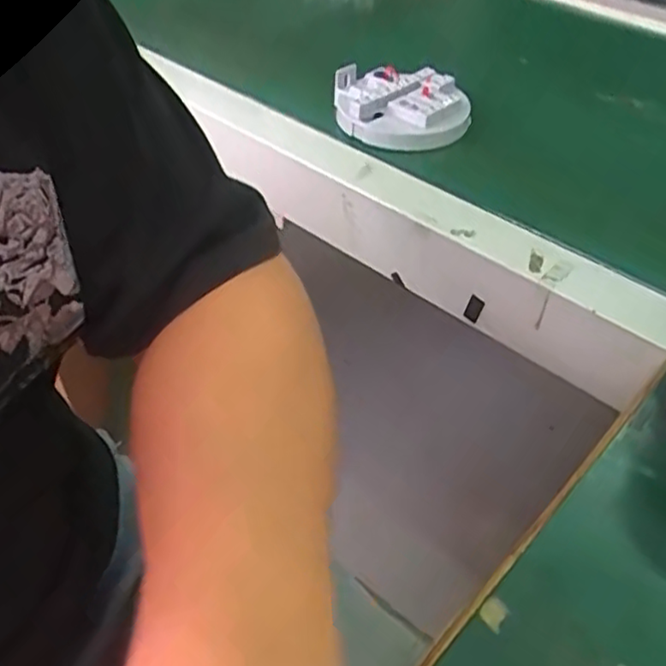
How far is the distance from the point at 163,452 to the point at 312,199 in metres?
0.301

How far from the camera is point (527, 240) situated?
41.3 cm

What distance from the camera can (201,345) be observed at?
250 millimetres

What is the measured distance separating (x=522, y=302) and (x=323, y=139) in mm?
197

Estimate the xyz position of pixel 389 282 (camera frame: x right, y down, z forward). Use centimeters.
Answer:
(4.0, -3.6, 47.9)

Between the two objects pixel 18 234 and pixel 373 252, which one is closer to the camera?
pixel 18 234

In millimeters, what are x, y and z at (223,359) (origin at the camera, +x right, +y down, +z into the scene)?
(-40, 10, 248)

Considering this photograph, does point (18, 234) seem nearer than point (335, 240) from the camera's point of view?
Yes

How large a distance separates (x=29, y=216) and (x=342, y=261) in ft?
1.004

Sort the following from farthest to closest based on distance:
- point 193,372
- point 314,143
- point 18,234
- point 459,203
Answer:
point 314,143 → point 459,203 → point 193,372 → point 18,234

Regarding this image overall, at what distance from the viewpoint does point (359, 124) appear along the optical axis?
501mm

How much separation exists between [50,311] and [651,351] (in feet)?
0.953

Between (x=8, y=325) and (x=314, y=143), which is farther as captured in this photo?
(x=314, y=143)

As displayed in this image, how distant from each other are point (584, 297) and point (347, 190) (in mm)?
175

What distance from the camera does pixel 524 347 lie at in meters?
0.410

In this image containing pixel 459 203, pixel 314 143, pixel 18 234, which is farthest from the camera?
pixel 314 143

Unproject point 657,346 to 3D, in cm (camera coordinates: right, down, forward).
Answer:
(16.9, 0.7, 35.1)

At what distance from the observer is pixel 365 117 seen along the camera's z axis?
50.0 centimetres

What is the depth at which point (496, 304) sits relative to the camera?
16.19 inches

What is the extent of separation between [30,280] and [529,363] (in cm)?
29.1

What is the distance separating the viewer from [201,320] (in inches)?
10.02

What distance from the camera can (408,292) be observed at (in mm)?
471

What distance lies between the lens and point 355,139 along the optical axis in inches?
20.05
